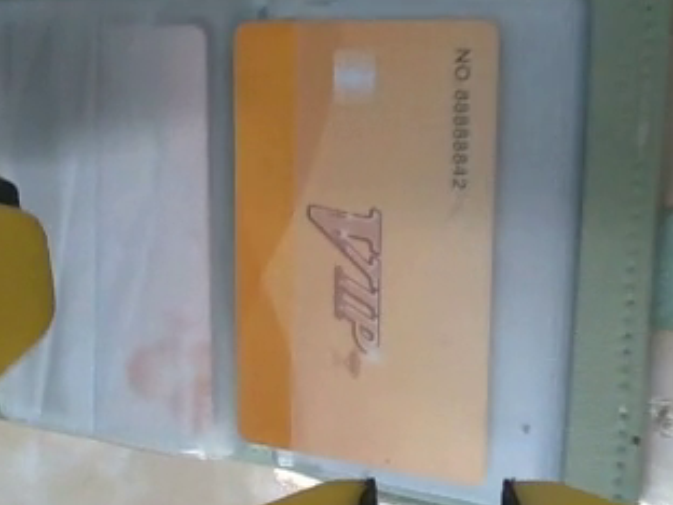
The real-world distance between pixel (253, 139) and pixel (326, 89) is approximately 2 centimeters.
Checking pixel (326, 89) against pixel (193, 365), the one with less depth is pixel (326, 89).
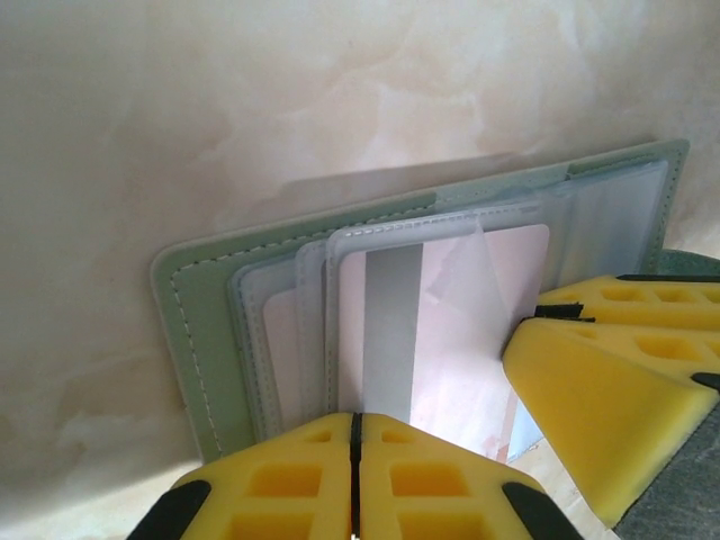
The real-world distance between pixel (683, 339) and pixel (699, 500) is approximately 3 centimeters.
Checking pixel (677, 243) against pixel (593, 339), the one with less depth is pixel (593, 339).
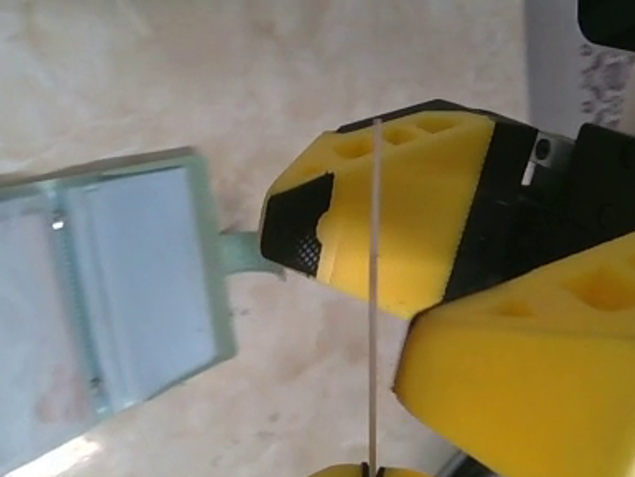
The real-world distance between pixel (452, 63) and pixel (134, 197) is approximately 33 centimeters.
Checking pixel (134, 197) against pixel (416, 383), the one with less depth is pixel (416, 383).
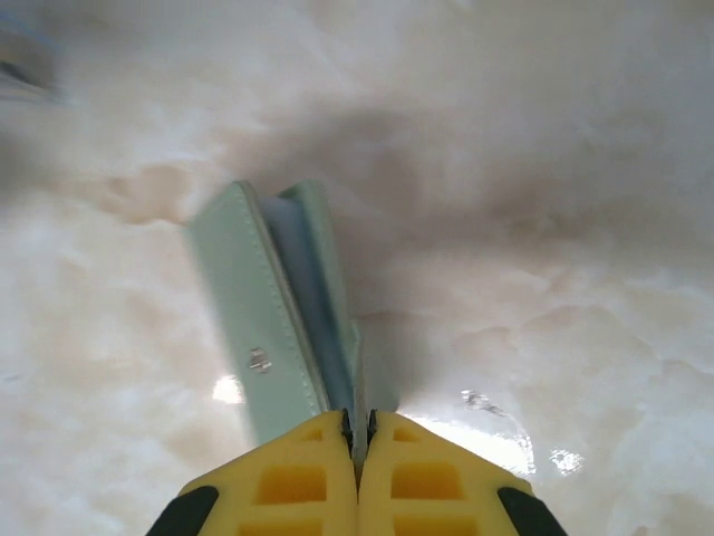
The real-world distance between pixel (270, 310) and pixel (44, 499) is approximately 21 centimeters.
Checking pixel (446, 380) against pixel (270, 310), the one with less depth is pixel (270, 310).
